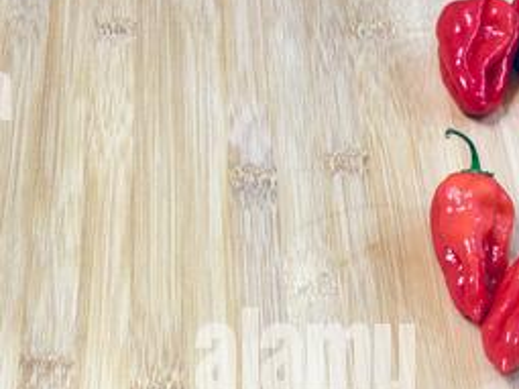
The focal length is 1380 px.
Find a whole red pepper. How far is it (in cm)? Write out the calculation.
Location: (471, 235)
Opposite edges: (465, 135), (475, 322)
Size in pixels = √((475 - 465)² + (322 - 135)²) = 187 px
Physical size ≈ 6.5 cm
Depth = focal length · physical size / size in pixels = 1380 · 6.5 / 187 = 48.0 cm
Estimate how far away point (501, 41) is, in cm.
51.8
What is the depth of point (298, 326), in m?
0.473
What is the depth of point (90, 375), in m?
0.459
